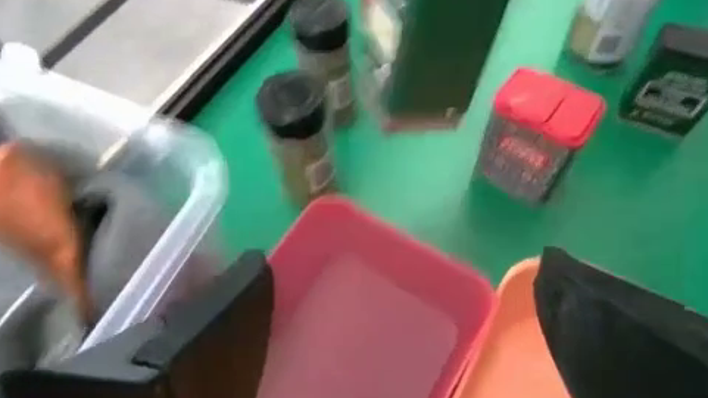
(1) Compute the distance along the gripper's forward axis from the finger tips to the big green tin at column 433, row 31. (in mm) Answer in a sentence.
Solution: The along-axis distance from the fingertips to the big green tin at column 433, row 31 works out to 98 millimetres.
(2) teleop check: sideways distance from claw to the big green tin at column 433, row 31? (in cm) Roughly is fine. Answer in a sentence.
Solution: The lateral move that lines the hand up with the big green tin at column 433, row 31 is 2 centimetres right.
